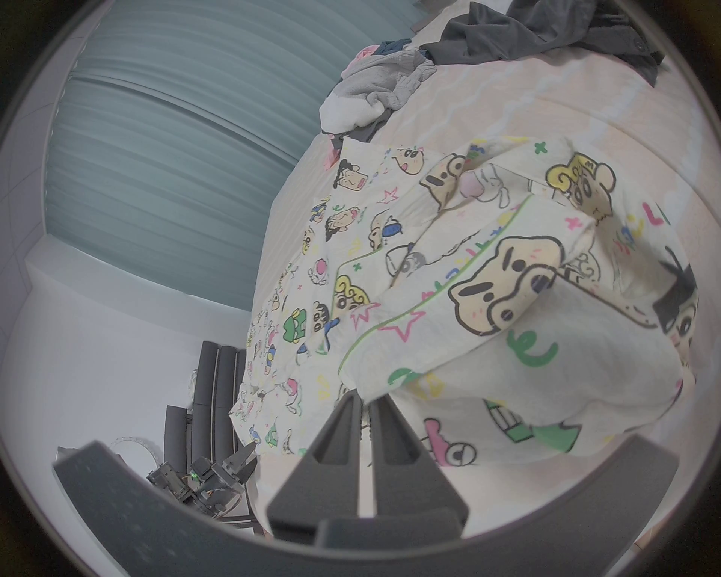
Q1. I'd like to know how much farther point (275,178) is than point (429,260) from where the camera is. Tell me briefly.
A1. Estimated 4 ft.

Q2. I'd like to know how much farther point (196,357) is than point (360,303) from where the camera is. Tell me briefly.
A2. Estimated 4 ft.

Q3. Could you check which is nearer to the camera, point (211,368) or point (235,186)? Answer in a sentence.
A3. Point (235,186) is closer.

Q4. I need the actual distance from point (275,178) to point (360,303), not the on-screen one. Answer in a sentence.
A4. I'd say 5 ft.

